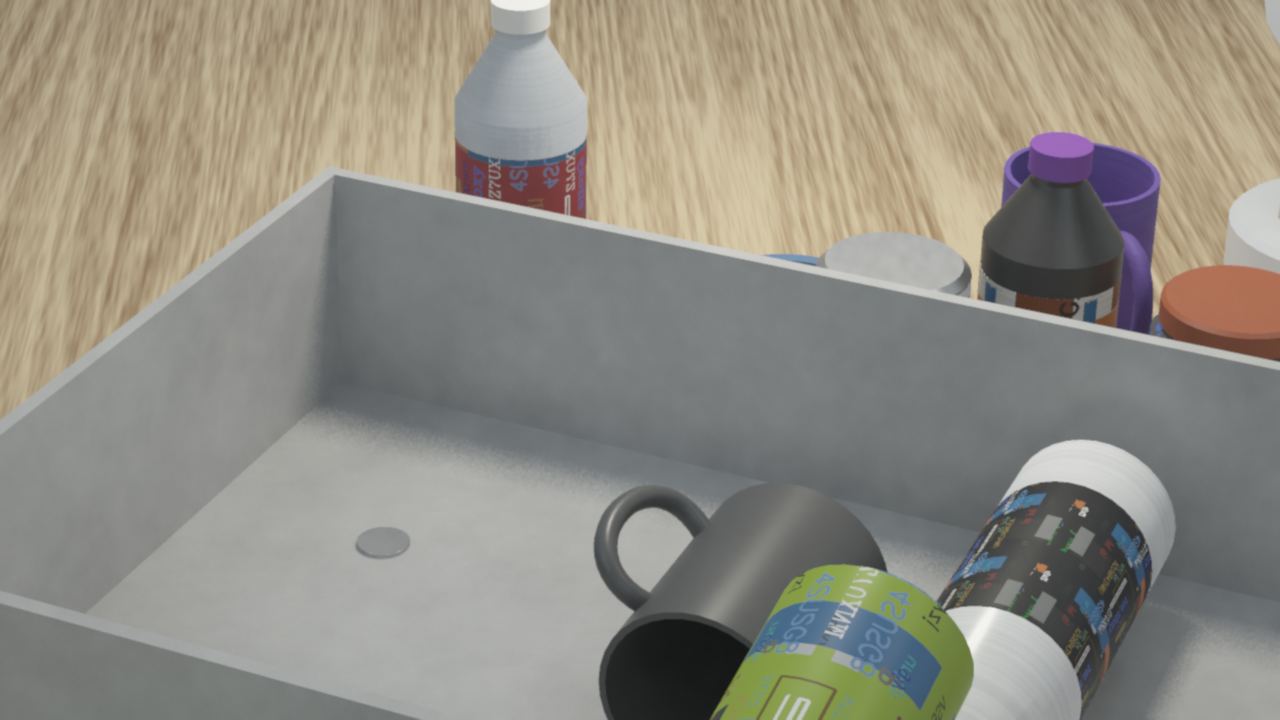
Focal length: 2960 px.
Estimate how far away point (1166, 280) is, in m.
1.638
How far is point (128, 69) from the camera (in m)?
1.877
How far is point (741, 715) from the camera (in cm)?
105.5
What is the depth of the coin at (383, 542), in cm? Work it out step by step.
Physical size ≈ 2.5 cm
Opposite edges: (356, 542), (409, 542)
Size in pixels = 409 − 356 = 53 px
Depth = focal length × physical size ÷ size in pixels = 2960 × 2.5 ÷ 53 = 139.6 cm
